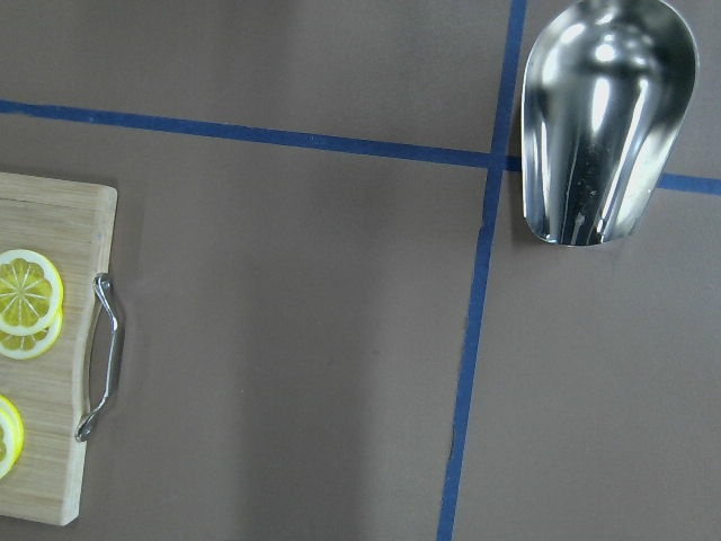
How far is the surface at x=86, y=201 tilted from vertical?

Approx. 85°.

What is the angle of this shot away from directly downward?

Approx. 6°.

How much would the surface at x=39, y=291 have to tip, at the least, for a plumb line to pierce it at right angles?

Approx. 3°.

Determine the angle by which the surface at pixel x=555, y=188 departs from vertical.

Approx. 74°.

